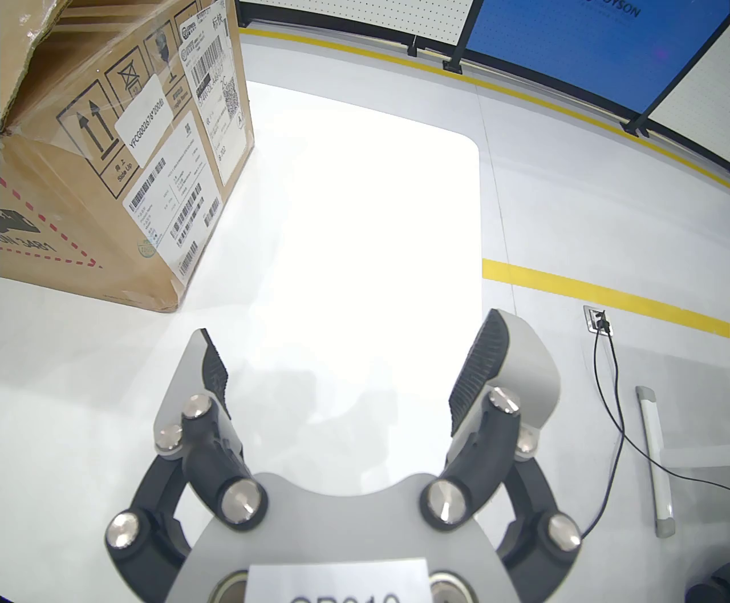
Question: ok so pixel (x=560, y=464) and pixel (x=252, y=299), which one is further away from the camera in this shot
Answer: pixel (x=560, y=464)

Question: Estimate the true distance between the grey bar at (x=652, y=455) and pixel (x=252, y=299).
Answer: approximately 1.326 m

Question: If I'm looking through this camera, how far away is the grey bar at (x=652, y=455)?
Answer: approximately 0.845 m

Question: What's the camera depth reading for pixel (x=95, y=110)?
Answer: approximately 0.121 m

Question: Of pixel (x=543, y=255) and pixel (x=223, y=327), which sits deeper in the scene?
Answer: pixel (x=543, y=255)

Question: Am I right that pixel (x=579, y=115) is closer to the camera than pixel (x=297, y=456), or not?
Answer: no

